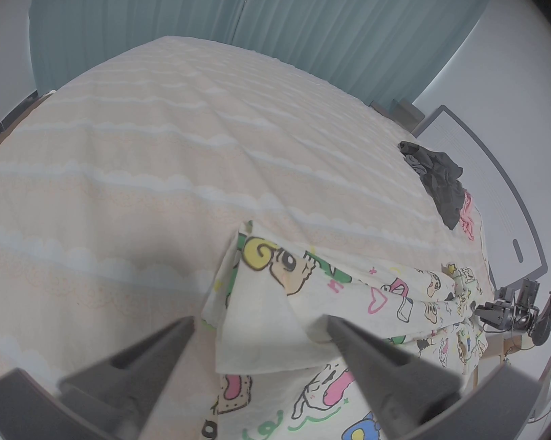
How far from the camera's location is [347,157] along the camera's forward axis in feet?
1.004

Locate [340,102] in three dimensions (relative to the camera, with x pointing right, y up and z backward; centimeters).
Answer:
(27.4, 48.2, -63.0)

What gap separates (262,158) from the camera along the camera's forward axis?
0.190m

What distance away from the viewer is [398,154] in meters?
0.578

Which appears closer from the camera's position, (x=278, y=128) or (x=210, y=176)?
(x=210, y=176)

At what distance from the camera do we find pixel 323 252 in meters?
0.148

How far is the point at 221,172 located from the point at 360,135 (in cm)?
46.5

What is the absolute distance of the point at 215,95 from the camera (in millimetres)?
249

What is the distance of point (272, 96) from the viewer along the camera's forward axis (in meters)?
0.344

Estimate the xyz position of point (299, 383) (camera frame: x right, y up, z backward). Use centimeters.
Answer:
(1.5, -8.7, -7.1)

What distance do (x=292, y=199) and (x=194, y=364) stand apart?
0.500 feet

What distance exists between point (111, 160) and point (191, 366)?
182 mm

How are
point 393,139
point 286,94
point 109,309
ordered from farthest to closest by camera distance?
point 393,139
point 286,94
point 109,309

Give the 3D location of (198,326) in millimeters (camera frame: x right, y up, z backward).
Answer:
(-45, -62, -86)

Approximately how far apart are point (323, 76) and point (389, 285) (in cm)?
152.5

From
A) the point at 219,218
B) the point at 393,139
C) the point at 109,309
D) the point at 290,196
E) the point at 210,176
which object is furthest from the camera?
the point at 393,139

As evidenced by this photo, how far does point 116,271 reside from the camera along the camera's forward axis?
3.21 inches

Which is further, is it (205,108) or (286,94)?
(286,94)

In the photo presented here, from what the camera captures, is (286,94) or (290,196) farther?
(286,94)

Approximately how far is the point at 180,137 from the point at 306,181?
0.149 m

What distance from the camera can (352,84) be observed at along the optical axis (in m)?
1.191

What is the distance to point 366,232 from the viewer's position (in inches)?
7.88

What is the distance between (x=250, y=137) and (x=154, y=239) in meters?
0.165
